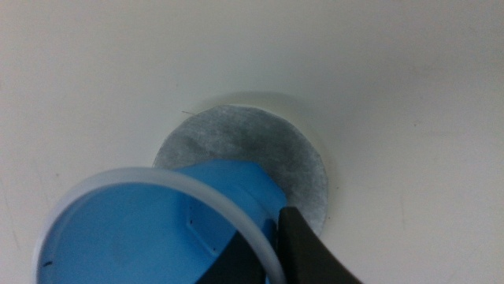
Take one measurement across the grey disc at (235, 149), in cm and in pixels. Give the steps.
Real size ≈ 8.0 cm
Endpoints: (179, 125), (328, 188)
Apparent size = √((328 − 179)² + (188 − 125)²) = 162 px
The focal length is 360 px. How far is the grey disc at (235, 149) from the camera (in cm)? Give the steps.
Distance from the camera = focal length × real size / apparent size = 360 × 8.0 / 162 = 17.8 cm
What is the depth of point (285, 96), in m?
0.172
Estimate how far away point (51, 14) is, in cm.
18.5
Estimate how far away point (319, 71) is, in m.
0.170
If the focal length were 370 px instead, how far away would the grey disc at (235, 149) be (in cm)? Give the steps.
Distance from the camera = focal length × real size / apparent size = 370 × 8.0 / 162 = 18.3 cm
